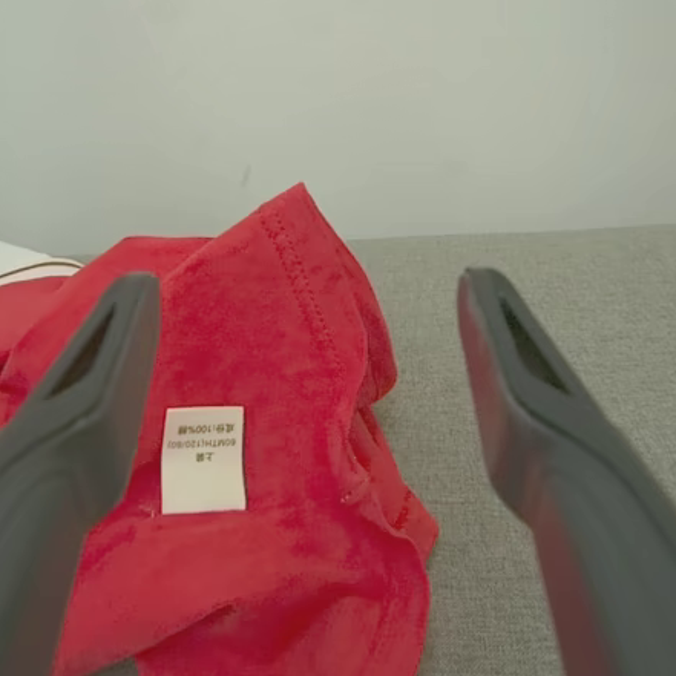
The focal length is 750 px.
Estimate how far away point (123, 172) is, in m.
0.653
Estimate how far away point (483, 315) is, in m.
0.100
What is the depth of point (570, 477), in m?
0.077
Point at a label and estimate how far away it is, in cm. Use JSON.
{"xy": [201, 428], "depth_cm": 23.6}
